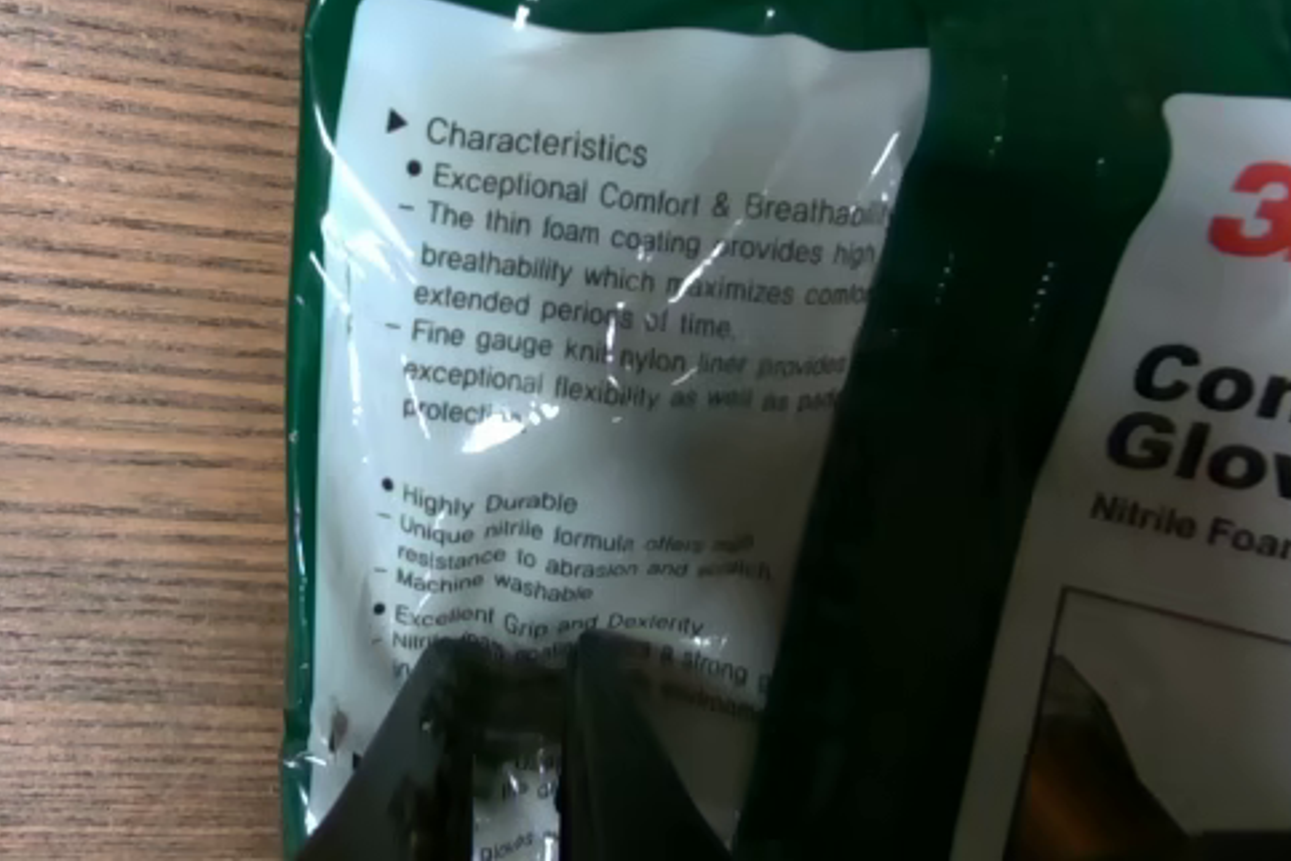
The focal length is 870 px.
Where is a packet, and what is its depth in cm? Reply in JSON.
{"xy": [616, 76], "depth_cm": 7.2}
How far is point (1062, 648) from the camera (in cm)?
8.6
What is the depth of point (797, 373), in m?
0.080
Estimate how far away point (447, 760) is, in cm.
7.0
